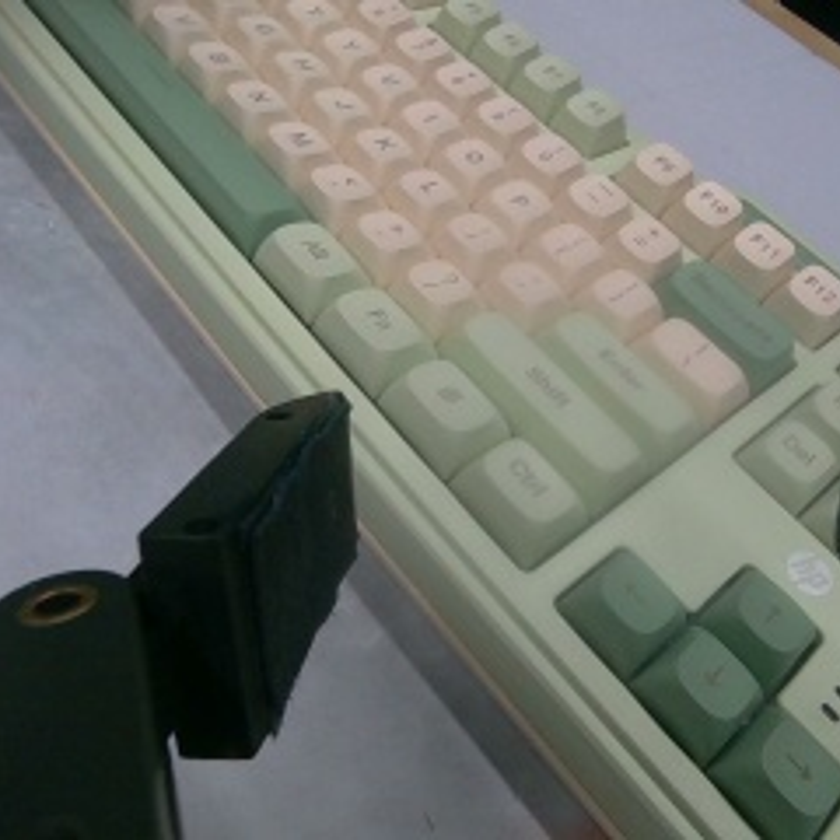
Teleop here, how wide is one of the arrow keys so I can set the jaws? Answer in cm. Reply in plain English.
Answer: roughly 1.7cm
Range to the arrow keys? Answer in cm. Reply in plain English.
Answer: About 13.3cm from the camera.
